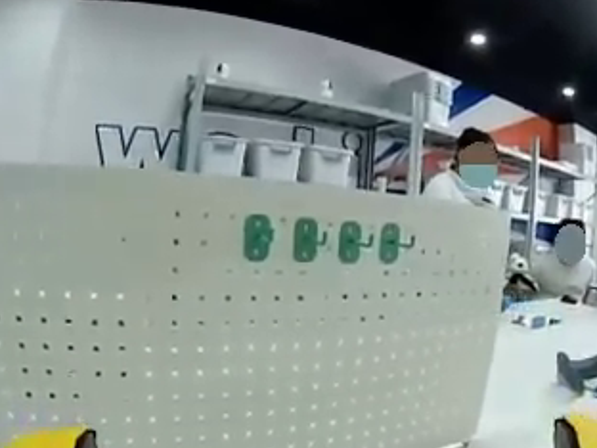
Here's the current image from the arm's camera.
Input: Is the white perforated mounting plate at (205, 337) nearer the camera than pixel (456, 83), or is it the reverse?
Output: The white perforated mounting plate at (205, 337).
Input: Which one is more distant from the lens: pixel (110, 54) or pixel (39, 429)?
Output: Pixel (110, 54).
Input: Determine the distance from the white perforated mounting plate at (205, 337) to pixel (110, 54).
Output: 274 cm.
